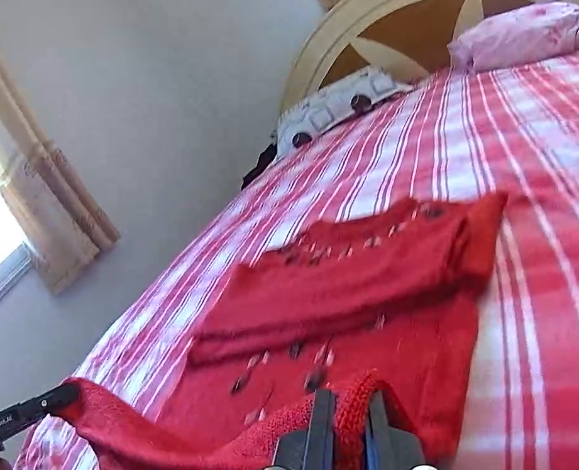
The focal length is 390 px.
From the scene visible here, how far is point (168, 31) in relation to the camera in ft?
6.958

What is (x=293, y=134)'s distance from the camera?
1528mm

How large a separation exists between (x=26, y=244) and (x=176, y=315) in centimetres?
121.3

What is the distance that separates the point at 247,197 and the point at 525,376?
3.546ft

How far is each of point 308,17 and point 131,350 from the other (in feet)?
5.903

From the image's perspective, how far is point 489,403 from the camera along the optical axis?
195 millimetres

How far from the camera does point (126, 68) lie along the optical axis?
6.755ft

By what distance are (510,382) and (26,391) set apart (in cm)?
171.2

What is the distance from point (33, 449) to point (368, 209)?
75.5 centimetres

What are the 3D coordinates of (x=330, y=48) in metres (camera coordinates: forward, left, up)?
(1.773, -0.175, 0.946)

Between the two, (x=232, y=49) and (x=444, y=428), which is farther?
(x=232, y=49)

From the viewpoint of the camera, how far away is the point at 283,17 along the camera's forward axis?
6.026 feet

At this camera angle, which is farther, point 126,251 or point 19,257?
point 126,251

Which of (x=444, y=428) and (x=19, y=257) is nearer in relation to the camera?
(x=444, y=428)

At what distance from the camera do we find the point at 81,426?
24.6 centimetres

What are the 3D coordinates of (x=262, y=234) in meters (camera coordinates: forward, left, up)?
(0.776, 0.054, 0.002)

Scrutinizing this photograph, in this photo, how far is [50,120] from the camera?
1611mm

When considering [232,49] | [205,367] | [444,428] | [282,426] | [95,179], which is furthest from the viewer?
[232,49]

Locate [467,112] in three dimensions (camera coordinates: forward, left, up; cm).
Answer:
(80.7, -40.1, 30.3)

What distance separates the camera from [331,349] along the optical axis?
0.345m

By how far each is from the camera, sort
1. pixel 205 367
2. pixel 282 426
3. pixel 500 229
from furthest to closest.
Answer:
pixel 205 367 → pixel 500 229 → pixel 282 426

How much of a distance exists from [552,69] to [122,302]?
6.270 ft

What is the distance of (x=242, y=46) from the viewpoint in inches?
79.21
